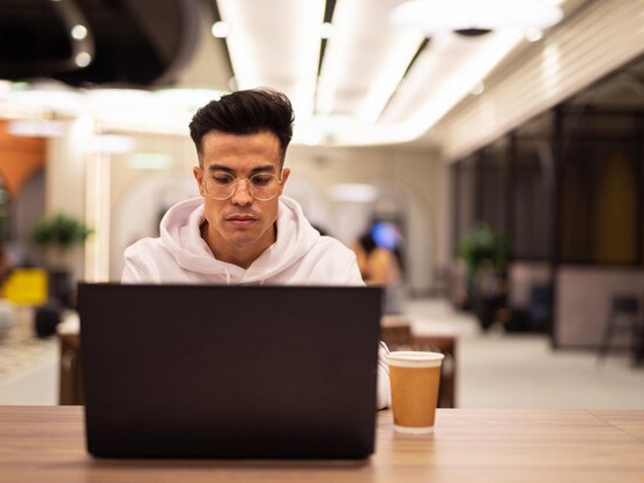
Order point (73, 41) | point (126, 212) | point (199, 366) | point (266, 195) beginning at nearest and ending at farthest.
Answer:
point (199, 366)
point (266, 195)
point (73, 41)
point (126, 212)

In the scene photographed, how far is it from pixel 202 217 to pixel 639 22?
26.1 feet

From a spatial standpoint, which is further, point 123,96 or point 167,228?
point 123,96

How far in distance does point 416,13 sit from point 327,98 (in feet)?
32.7

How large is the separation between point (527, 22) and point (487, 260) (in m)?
6.51

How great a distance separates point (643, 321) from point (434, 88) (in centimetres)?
682

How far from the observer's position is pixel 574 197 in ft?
41.0

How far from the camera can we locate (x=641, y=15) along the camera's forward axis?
29.5 feet

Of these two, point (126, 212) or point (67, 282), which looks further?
point (126, 212)

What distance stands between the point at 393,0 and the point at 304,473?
9.30m

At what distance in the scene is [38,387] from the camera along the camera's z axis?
8.05 metres

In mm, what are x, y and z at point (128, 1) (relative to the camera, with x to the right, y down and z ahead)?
(-2442, -3035, 11080)

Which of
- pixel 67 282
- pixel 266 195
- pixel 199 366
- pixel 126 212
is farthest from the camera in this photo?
pixel 126 212

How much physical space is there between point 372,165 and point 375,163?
0.09m

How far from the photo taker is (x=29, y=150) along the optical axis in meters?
22.6

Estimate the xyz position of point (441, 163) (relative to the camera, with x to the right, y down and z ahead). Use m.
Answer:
(3.46, -2.27, 25.59)

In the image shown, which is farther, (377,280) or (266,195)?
(377,280)

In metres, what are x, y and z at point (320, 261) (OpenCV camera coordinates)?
(0.00, 0.05, 2.28)

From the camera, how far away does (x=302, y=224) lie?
7.63 feet

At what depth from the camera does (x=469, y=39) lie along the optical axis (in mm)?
11924

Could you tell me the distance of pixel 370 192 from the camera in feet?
81.6

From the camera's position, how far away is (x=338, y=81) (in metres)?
15.4

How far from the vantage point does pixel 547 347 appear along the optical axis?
12071 mm
